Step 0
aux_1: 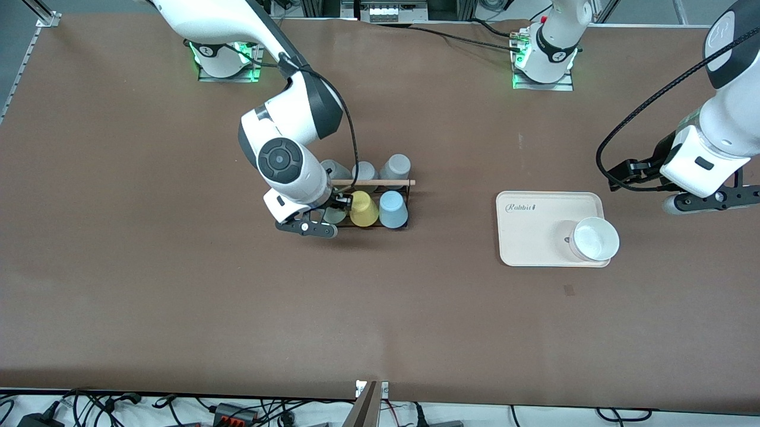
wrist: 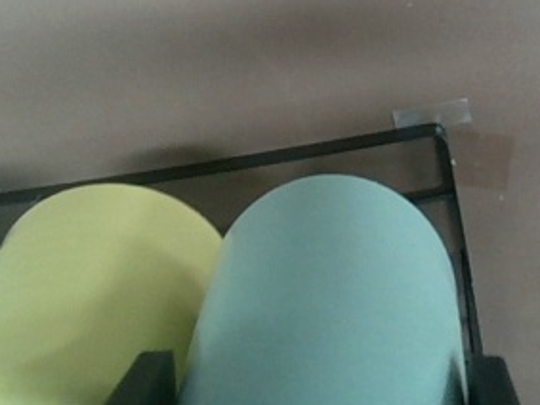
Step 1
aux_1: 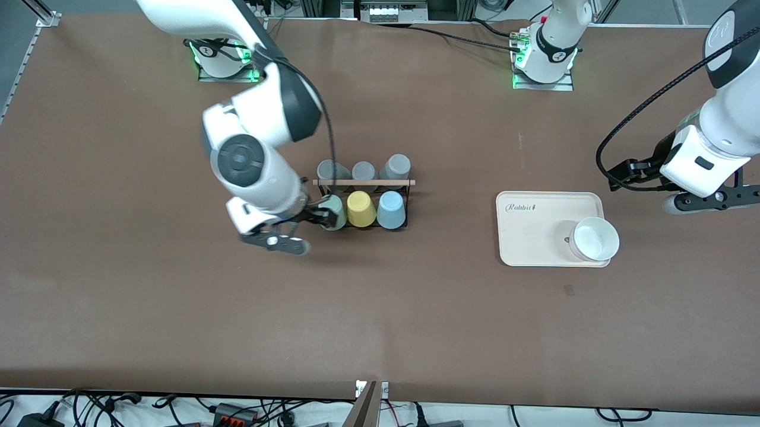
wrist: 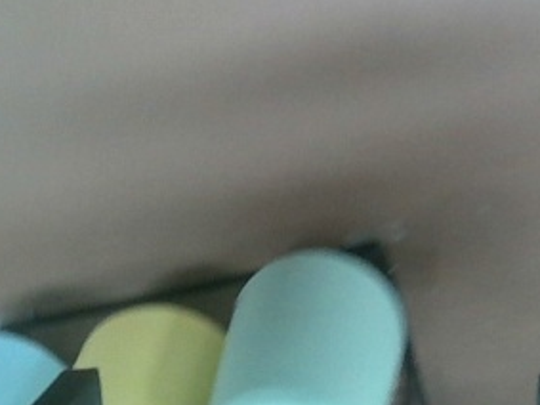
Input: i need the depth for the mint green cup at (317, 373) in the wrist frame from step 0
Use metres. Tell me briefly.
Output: That's 0.145 meters.
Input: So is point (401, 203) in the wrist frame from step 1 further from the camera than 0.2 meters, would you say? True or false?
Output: true
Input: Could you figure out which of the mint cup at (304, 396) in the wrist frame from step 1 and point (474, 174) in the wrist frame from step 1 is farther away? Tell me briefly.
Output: It's point (474, 174) in the wrist frame from step 1.
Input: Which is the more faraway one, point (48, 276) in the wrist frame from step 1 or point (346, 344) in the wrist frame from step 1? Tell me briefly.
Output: The farther one is point (48, 276) in the wrist frame from step 1.
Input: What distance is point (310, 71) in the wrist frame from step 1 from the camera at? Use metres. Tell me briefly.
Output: It's roughly 0.377 meters from the lens.
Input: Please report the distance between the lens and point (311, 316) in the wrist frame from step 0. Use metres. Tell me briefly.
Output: Around 0.159 meters.
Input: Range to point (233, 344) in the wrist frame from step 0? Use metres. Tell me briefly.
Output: That's 0.161 meters.
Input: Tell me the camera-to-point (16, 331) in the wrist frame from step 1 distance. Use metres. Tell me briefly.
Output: Point (16, 331) in the wrist frame from step 1 sits about 0.453 meters away.
